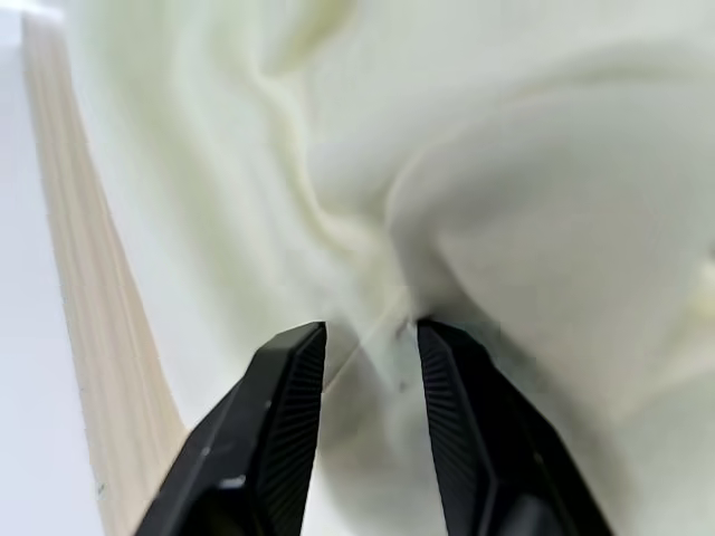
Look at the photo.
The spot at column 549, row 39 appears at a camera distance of 9 centimeters.
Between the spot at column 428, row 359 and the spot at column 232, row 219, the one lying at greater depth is the spot at column 232, row 219.
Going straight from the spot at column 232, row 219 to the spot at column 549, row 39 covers 10 centimeters.
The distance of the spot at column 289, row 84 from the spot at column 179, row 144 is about 5 centimeters.
